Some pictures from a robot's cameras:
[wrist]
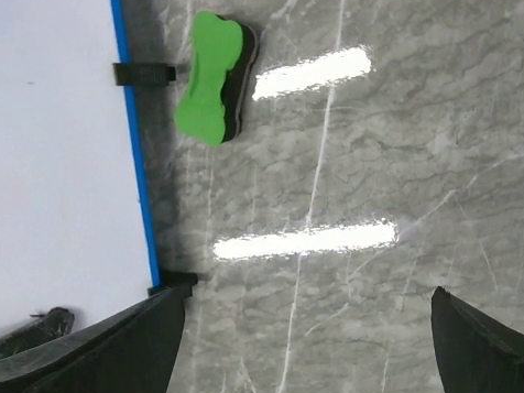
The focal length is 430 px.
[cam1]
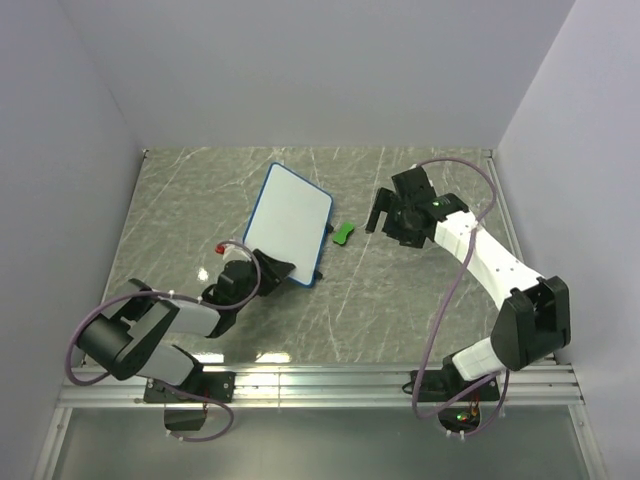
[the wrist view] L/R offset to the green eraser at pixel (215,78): Left 58 millimeters
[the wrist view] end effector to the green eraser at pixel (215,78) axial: 158 millimeters
